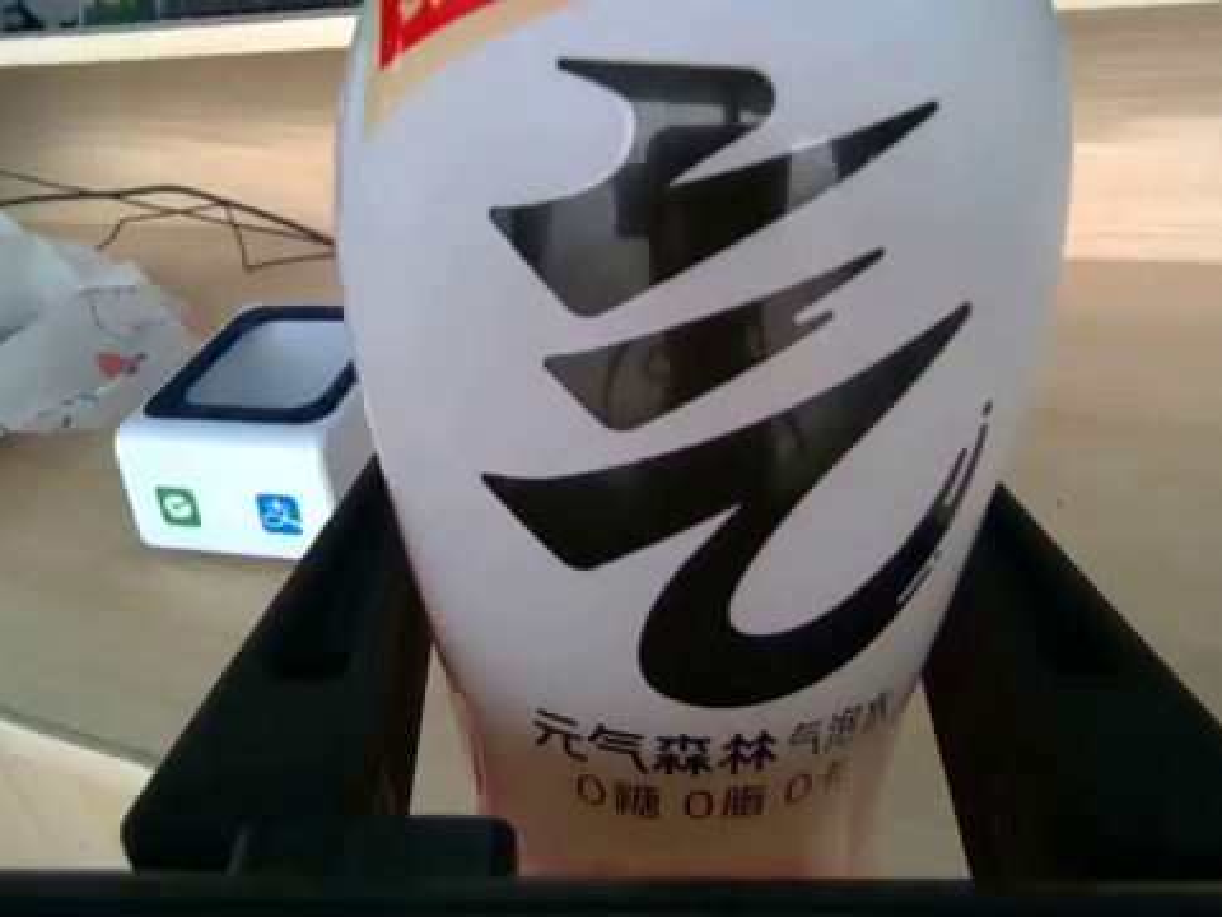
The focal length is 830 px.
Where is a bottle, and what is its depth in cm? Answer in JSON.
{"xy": [701, 205], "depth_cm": 5.9}
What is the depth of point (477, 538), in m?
0.08
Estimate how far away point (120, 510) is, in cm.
36.1
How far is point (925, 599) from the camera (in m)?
0.08
